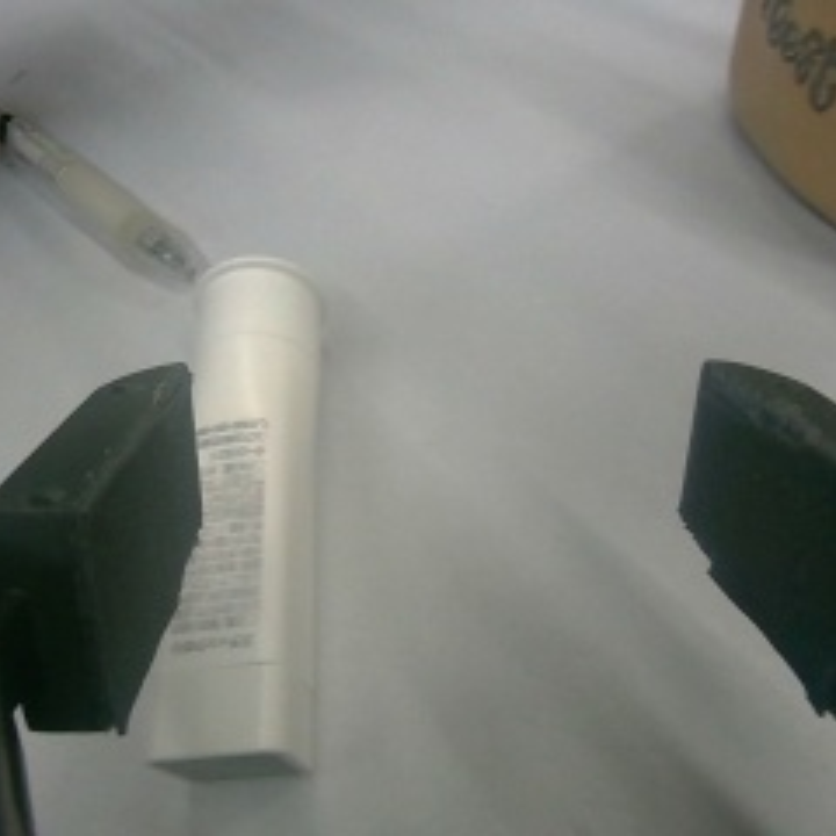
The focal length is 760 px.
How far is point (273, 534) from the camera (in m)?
0.12
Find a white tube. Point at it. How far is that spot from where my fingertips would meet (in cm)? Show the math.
Where the fingertips would meet: pixel (448, 476), depth ≈ 11.2 cm
White tube: pixel (235, 687), depth ≈ 10.4 cm
Forward = object depth - fingertip depth = 10.4 - 11.2 = -0.8 cm
Right of the fingertips ≈ -3.0 cm
Down from the fingertips ≈ 2.9 cm
Straight-line distance = sqrt(forward^2 + right^2 + down^2) = sqrt((-0.8)^2 + (-3.0)^2 + 2.9^2) = 4.2 cm
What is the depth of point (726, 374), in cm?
9.4
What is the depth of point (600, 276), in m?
0.16
